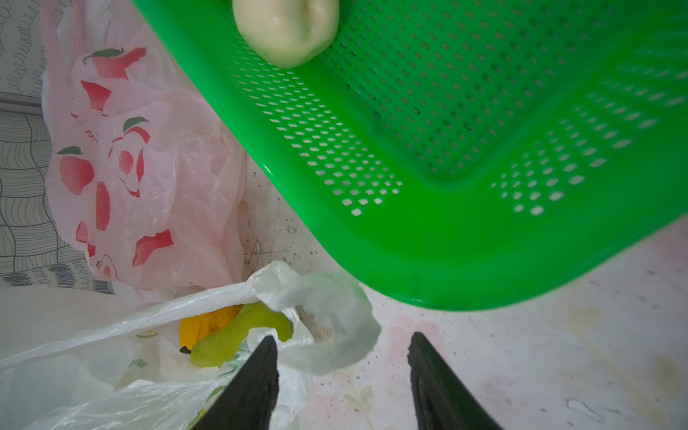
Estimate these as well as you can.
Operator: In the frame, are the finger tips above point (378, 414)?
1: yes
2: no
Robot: 1: yes
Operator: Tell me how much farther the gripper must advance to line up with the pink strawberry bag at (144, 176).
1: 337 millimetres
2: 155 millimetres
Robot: 2: 155 millimetres
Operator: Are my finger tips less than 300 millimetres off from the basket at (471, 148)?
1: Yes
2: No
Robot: 1: Yes
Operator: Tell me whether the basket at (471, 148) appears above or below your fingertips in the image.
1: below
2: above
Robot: 2: above
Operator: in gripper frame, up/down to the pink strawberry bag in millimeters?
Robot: 12 millimetres up
